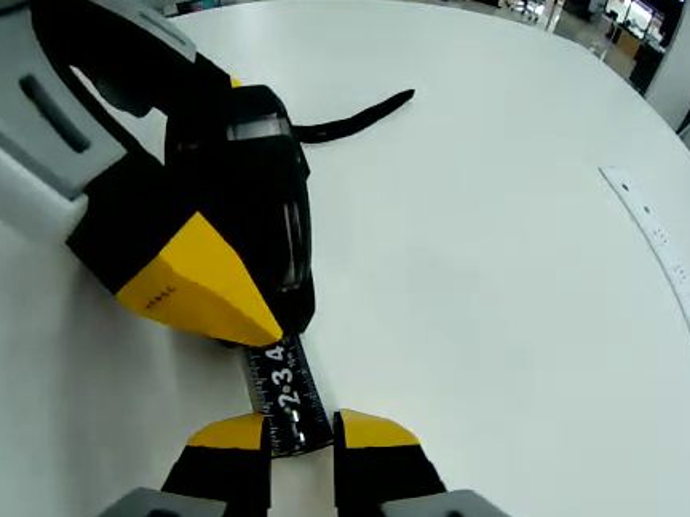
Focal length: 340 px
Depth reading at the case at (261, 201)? ~3.8 inches.
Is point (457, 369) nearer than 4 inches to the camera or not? No.
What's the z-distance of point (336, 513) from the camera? ~4.2 inches.
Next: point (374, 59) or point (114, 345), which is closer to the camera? Point (114, 345).
